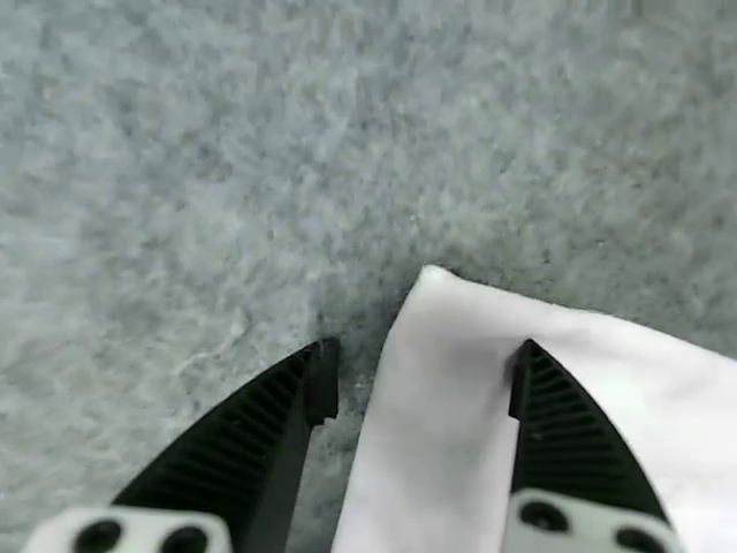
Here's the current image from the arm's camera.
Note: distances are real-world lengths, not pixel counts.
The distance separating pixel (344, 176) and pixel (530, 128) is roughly 3.6 cm.
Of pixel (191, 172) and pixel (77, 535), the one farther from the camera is pixel (191, 172).
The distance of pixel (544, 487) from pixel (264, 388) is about 5.4 cm.
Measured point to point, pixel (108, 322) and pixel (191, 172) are 3.8 cm apart.
